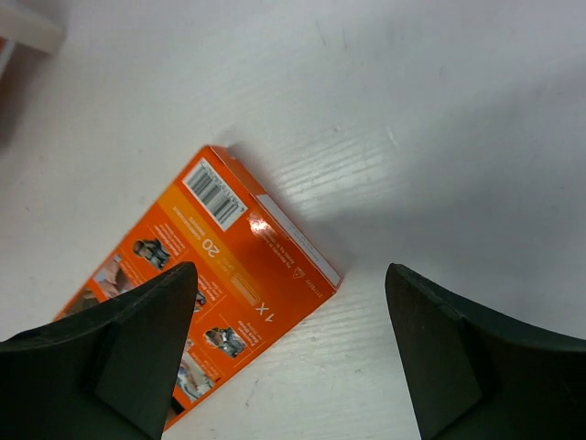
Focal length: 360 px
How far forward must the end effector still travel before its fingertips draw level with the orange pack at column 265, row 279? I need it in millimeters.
11 millimeters.
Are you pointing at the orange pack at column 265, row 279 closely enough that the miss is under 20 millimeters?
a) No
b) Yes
a) No
